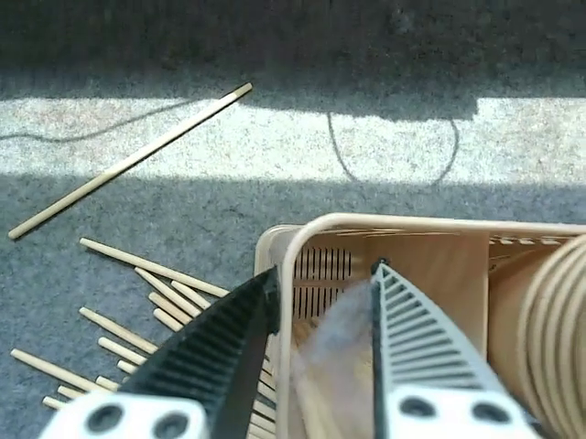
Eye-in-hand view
(1) Which sits in front relative to the camera, pixel 180,348 or pixel 71,264?
(A) pixel 71,264 (B) pixel 180,348
Solution: B
(2) Which sits in front relative to the camera, pixel 452,47 or pixel 33,424?
(A) pixel 452,47 (B) pixel 33,424
Solution: B
(3) What's the length of the vector from pixel 319,145 to pixel 71,264?
(A) 0.19 m (B) 0.10 m (C) 0.36 m (D) 0.69 m
Solution: A
(4) What's the distance from my viewpoint to pixel 319,145?
(A) 0.31 m (B) 0.65 m (C) 1.37 m
Solution: A
(5) Depth of pixel 289,222 from the viewer?
(A) 0.29 m (B) 0.43 m (C) 0.62 m (D) 0.20 m
Solution: A
(6) How far is pixel 73,219 to pixel 180,348?
(A) 0.23 m (B) 0.11 m
Solution: A
(7) How far into the scene is pixel 73,219, counting from the camera?
(A) 0.80 m (B) 0.48 m (C) 0.28 m
Solution: C
